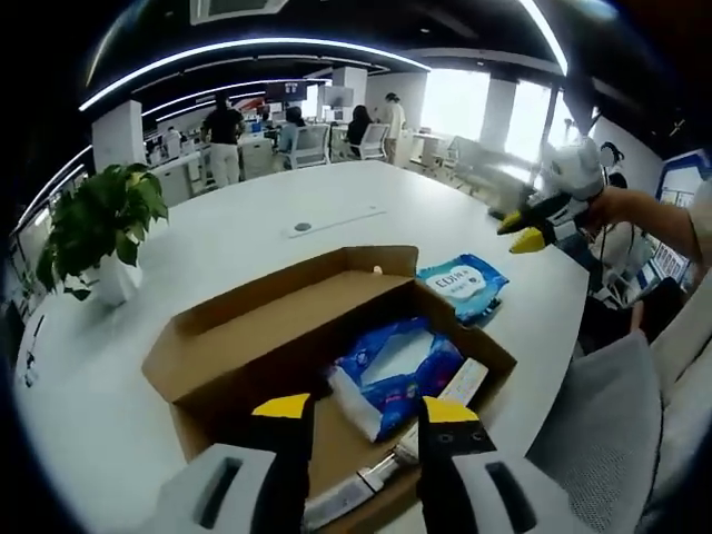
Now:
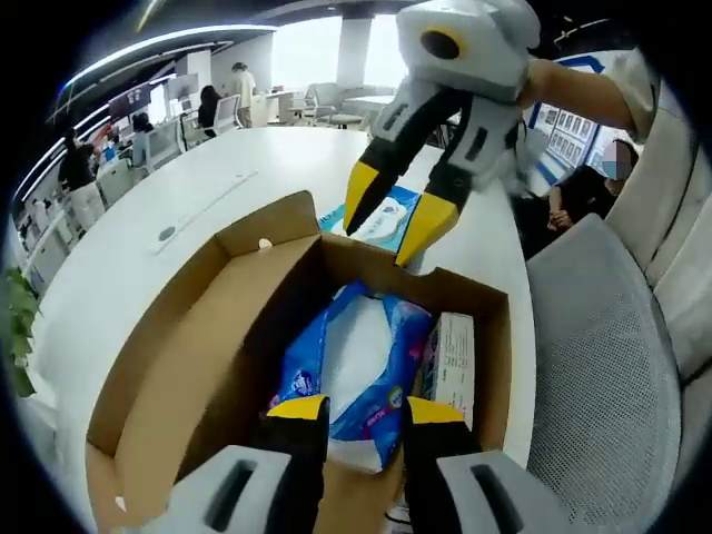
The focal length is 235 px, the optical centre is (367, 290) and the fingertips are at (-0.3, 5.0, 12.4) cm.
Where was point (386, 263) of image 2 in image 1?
[448, 314]
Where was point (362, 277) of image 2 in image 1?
[431, 316]
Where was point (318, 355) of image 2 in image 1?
[380, 345]
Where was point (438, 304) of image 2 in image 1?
[470, 352]
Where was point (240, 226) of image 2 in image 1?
[365, 251]
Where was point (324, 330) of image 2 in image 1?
[389, 335]
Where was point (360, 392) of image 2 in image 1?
[393, 375]
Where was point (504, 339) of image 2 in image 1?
[498, 387]
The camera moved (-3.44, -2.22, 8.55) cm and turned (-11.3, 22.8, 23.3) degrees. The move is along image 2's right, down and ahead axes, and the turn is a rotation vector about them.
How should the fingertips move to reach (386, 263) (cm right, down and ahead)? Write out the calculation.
Match in image 1: (448, 314)
Lens distortion: too large to triangulate
Estimated depth ≈ 17.2 cm
Right of the camera = (x − centre x) × depth ÷ focal length = (386 − 367) × 17.2 ÷ 235 = 1.4 cm
Down from the camera = (y − centre y) × depth ÷ focal length = (263 − 290) × 17.2 ÷ 235 = -2.0 cm
Offset = (right, down, depth) − fingertips = (1.4, -2.0, 17.2) − (-0.3, 5.0, 12.4) = (1.7, -7.0, 4.8) cm
Between the fingers? no
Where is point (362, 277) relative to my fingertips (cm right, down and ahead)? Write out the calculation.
Match in image 1: (431, 316)
Lens distortion: too large to triangulate
Estimated depth ≈ 18.9 cm
Right of the camera = (x − centre x) × depth ÷ focal length = (362 − 367) × 18.9 ÷ 235 = -0.4 cm
Down from the camera = (y − centre y) × depth ÷ focal length = (277 − 290) × 18.9 ÷ 235 = -1.0 cm
Offset = (right, down, depth) − fingertips = (-0.4, -1.0, 18.9) − (-0.3, 5.0, 12.4) = (-0.1, -6.0, 6.5) cm
Between the fingers? no
